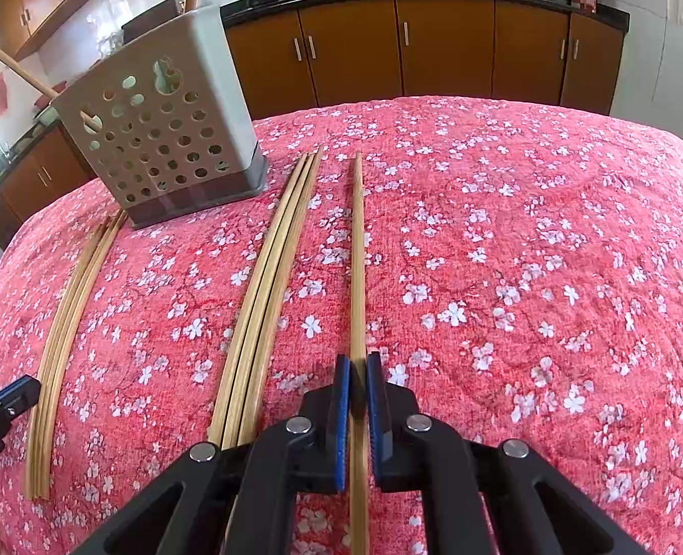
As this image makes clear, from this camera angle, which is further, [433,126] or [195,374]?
[433,126]

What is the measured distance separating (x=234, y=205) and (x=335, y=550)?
0.22 meters

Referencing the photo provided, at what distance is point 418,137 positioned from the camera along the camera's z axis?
0.771ft

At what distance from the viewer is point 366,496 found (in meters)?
0.09

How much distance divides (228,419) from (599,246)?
22.1cm

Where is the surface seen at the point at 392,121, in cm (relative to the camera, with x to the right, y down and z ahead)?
(4.5, -14.3, 25.9)

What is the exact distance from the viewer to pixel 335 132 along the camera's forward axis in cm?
25.8

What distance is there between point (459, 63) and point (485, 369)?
4.536 feet

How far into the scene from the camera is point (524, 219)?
16.4cm

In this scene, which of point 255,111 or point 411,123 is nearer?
point 411,123

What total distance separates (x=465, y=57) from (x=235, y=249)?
1.35 m

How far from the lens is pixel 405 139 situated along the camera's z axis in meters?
0.24

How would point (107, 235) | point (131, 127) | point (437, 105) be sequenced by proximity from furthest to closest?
point (437, 105)
point (107, 235)
point (131, 127)

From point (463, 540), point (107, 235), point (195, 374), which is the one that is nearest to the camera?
point (463, 540)

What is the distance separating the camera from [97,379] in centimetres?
14.2

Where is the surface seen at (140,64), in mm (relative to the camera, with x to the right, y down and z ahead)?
(-121, -126, 123)

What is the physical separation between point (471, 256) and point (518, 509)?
0.13 meters

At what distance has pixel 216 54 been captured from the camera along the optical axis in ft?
0.47

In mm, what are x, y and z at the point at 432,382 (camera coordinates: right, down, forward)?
(36, 42, 118)

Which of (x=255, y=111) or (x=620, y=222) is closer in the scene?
(x=620, y=222)

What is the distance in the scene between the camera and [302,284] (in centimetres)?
16.0

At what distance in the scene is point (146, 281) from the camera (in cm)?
18.3

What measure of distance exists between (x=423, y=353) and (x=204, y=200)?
190 millimetres
